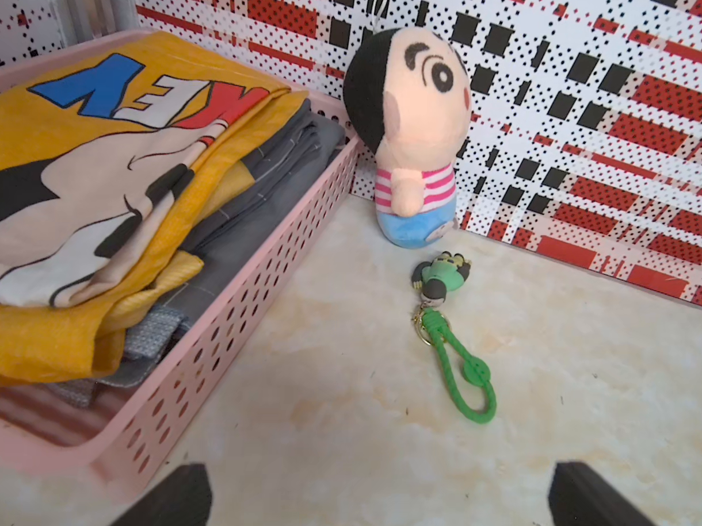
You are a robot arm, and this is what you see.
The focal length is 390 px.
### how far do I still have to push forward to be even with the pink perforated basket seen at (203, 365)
0.110 m

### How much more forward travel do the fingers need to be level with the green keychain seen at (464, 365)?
0.172 m

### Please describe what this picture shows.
The picture shows a pink basket of folded clothes, a plush cartoon figure and a green keychain on a pale marbled surface, with a red, black and white patterned backdrop behind them.

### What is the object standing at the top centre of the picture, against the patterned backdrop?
It is a plush toy of a cartoon character with black hair.

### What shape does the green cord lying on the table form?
An elongated loop.

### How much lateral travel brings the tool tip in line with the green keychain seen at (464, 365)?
right by 0.066 m

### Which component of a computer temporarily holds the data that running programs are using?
Random-access memory (RAM).

